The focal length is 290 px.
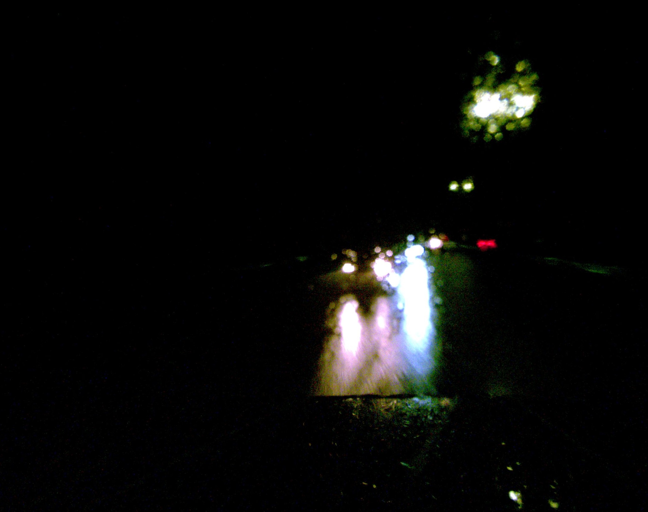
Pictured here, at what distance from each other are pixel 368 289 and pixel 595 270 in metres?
6.47

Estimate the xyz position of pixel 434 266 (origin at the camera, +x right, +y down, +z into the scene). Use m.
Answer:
(6.99, 0.67, 17.70)

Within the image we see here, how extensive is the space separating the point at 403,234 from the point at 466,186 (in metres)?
20.9

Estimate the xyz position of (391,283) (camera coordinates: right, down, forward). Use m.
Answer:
(2.35, 0.98, 9.91)

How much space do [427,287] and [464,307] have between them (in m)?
3.18

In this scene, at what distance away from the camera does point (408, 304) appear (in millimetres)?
7424

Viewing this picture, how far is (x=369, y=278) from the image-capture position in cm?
939

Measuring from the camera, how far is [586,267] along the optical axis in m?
7.36

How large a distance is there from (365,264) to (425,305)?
317 centimetres

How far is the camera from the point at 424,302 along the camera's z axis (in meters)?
7.49

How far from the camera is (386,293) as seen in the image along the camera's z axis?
920 centimetres

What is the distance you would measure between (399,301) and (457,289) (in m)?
2.56

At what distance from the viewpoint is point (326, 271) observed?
17454mm

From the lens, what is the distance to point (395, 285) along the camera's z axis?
10586mm

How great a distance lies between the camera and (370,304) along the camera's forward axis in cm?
980

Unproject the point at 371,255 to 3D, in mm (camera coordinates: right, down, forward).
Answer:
(1605, -9, 9841)

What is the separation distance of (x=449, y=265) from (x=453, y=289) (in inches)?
365

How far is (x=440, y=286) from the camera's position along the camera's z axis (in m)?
9.85
